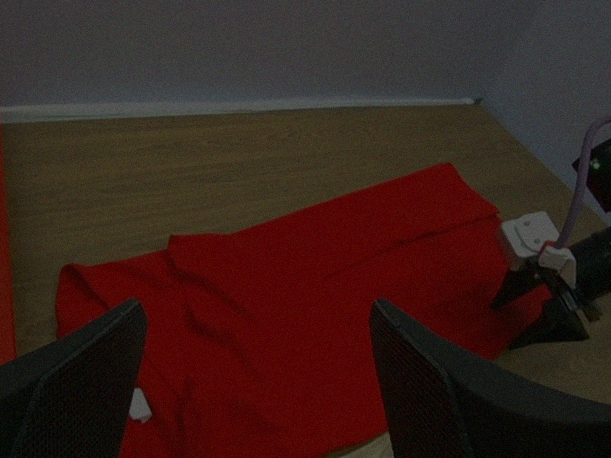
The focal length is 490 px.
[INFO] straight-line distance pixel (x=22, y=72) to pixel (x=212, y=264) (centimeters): 35.4
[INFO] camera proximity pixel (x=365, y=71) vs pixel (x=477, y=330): pixel (x=477, y=330)
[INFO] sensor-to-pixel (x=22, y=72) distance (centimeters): 58.8
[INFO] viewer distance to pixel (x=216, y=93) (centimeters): 74.0
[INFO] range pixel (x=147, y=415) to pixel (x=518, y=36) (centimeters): 92.0
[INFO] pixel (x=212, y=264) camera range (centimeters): 50.8
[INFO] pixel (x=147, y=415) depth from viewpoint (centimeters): 38.3
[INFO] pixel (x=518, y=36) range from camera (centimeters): 94.0
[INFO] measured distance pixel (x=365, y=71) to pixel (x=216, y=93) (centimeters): 26.3
